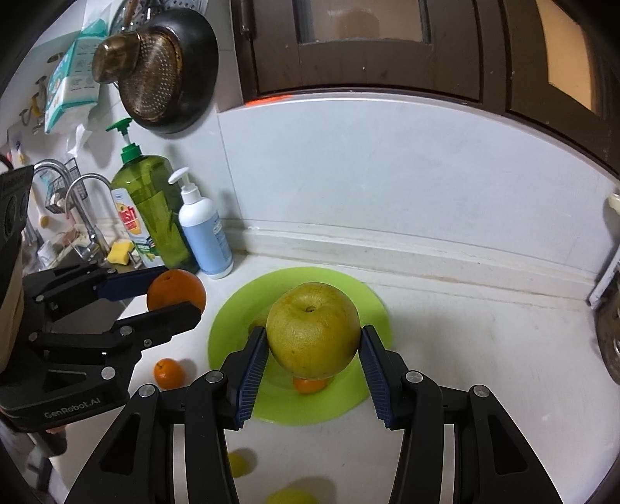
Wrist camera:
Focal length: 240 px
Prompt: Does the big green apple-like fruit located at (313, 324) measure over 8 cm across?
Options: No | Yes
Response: No

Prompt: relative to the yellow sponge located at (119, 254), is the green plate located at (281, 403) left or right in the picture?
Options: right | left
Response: right

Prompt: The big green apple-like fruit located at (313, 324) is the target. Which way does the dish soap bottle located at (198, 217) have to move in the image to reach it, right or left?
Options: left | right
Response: right

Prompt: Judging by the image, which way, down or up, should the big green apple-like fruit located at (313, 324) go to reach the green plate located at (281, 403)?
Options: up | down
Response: down

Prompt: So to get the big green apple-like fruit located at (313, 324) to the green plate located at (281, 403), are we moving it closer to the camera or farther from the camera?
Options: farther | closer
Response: farther

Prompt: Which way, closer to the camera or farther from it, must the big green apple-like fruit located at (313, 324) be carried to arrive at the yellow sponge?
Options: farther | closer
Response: farther

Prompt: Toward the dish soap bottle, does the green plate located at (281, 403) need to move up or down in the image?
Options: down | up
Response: up

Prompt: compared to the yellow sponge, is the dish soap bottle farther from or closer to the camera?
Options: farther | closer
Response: closer

